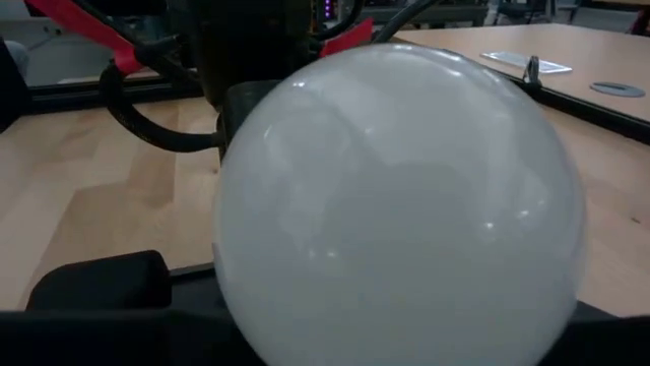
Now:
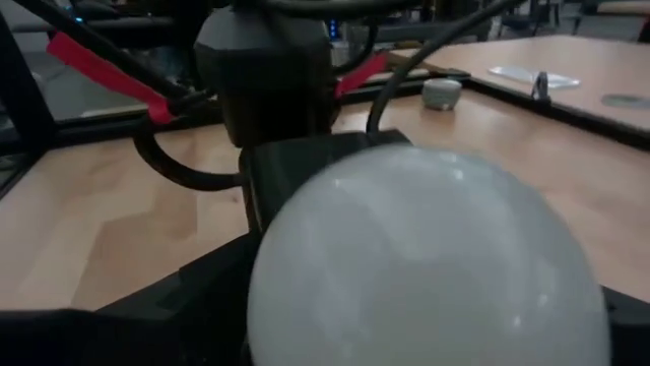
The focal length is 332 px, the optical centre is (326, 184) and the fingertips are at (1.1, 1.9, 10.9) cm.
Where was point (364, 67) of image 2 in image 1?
[350, 32]
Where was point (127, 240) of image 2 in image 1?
[100, 208]
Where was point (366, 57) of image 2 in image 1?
[352, 22]
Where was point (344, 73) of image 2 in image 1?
[329, 38]
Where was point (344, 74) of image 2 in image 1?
[329, 39]
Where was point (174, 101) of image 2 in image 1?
[141, 47]
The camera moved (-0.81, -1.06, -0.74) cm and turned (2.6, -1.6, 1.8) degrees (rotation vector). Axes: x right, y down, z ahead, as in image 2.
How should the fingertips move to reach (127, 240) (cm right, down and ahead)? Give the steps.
In image 1: (100, 208)
Lens distortion: small
Corrected for the turn = (100, 208) rotated by (-2.6, 1.6, -1.8) degrees = (113, 229)
Shift in x = 113 − 127 = -14 px
Pixels from centre = 113 − 326 = -213 px
Depth = (focal length × move right − pixels from centre × move ahead) / shift = (332 × (-0.81) − (-213) × (-0.74)) / (-14) = (-268.92 − 157.62) / (-14) = -426.54 / (-14) = 30.5 cm
Right of the camera = (x − centre x) × depth / focal length = (127 − 326) × 30.5 / 332 = -18.3 cm
Down from the camera = (y − centre y) × depth / focal length = (240 − 184) × 30.5 / 332 = 5.1 cm
From the fingertips = (right, down, depth) − fingertips = (-18.3, 5.1, 30.5) − (1.1, 1.9, 10.9) = (-19.4, 3.2, 19.6) cm
Would closing now pinch that exact spot? no
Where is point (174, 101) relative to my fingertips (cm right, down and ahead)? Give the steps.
In image 1: (141, 47)
Lens distortion: small
Corrected for the turn = (141, 47) rotated by (-2.6, 1.6, -1.8) degrees = (152, 72)
Shift in y = 72 − 101 = -29 px
Pixels from centre = 72 − 184 = -112 px
Depth = (focal length × move down − pixels from centre × move ahead) / shift = (332 × (-1.06) − (-112) × (-0.74)) / (-29) = (-351.92 − 82.88) / (-29) = -434.8 / (-29) = 15.0 cm
Right of the camera = (x − centre x) × depth / focal length = (174 − 326) × 15.0 / 332 = -6.9 cm
Down from the camera = (y − centre y) × depth / focal length = (101 − 184) × 15.0 / 332 = -3.8 cm
From the fingertips = (right, down, depth) − fingertips = (-6.9, -3.8, 15.0) − (1.1, 1.9, 10.9) = (-8.0, -5.7, 4.1) cm
Would closing now pinch that exact spot? no
